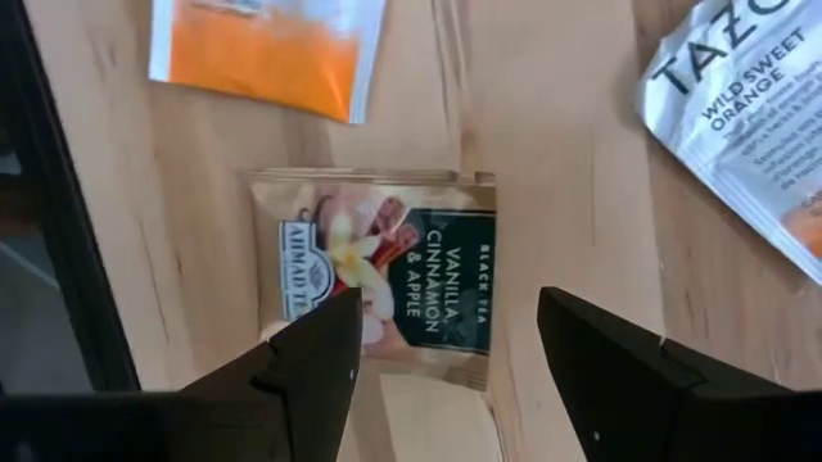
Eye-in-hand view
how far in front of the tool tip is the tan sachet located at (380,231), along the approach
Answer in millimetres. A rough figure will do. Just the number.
22
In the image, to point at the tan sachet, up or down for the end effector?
up
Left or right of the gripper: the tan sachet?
left
